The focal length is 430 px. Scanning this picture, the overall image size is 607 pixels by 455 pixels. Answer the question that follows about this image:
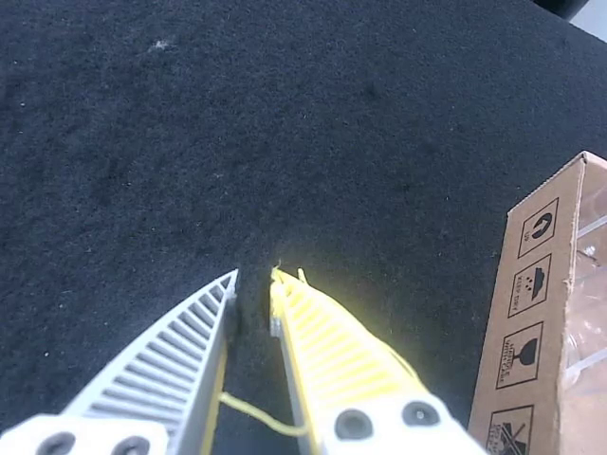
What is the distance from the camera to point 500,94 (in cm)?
27.6

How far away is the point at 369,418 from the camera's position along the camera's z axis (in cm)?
7.7

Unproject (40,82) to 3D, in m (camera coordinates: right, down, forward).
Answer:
(-0.122, -0.067, 0.209)

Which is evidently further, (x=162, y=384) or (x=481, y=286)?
(x=481, y=286)

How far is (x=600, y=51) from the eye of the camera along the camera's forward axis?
0.33 m

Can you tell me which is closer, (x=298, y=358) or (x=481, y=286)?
(x=298, y=358)

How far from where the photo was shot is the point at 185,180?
197 mm

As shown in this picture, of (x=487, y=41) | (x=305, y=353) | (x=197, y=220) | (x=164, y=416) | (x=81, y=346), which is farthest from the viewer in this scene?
(x=487, y=41)

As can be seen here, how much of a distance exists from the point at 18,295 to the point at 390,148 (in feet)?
0.60

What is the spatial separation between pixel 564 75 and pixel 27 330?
35.0 cm

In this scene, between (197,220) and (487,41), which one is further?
(487,41)

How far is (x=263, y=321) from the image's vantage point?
0.17 m

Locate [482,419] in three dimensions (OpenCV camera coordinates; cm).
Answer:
(7.0, 7.3, 16.1)

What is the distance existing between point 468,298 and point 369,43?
0.561ft

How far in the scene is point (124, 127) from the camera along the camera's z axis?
205 millimetres

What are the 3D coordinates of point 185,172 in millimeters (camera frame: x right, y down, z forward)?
(-50, -23, 199)

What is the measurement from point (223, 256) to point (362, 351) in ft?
0.32

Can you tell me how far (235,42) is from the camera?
9.86 inches

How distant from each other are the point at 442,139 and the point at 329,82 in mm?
72

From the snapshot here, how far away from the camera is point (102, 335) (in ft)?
0.52

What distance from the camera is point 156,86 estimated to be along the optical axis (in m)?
0.22

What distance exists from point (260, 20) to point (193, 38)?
0.153 feet

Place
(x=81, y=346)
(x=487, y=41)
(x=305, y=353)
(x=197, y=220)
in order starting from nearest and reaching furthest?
(x=305, y=353) < (x=81, y=346) < (x=197, y=220) < (x=487, y=41)
